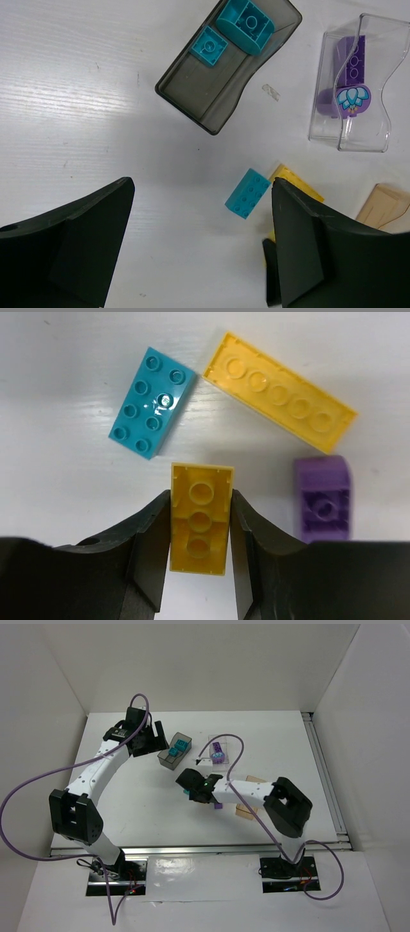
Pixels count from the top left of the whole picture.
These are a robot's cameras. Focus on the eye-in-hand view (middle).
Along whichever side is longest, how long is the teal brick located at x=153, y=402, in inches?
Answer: Maybe 2.5 in.
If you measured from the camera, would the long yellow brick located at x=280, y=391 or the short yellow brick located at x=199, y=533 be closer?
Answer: the short yellow brick
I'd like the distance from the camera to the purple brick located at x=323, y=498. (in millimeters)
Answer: 162 mm or so.
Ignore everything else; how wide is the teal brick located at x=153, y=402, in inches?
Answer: My estimate is 1.4 in.
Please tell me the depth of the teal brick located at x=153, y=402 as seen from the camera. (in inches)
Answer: Somewhere near 6.4 in.
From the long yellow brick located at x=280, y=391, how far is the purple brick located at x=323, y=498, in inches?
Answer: 2.9 in
